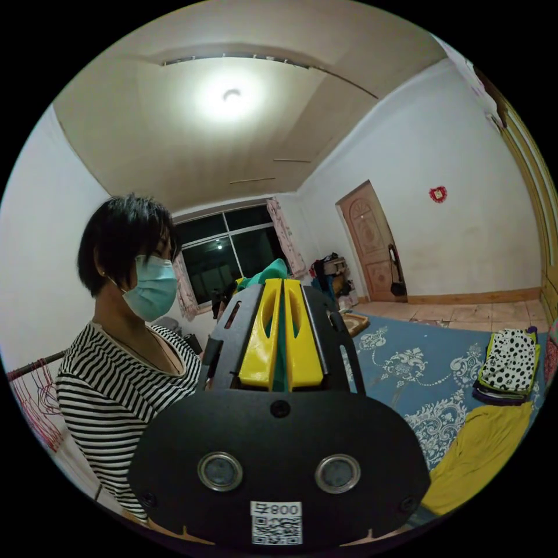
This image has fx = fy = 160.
Measured from the camera, is the spot at [303, 429] farther than the spot at [397, 220]?
Answer:
No
I want to know how far the spot at [196, 277] is from the camera. A rough figure will do.
Answer:
Approx. 3.2 m
Under 5.1 m from the camera, the spot at [297, 240]?
Answer:
Yes
Report the depth value at the spot at [296, 247]. A rough figure will do.
Answer:
Approx. 3.5 m
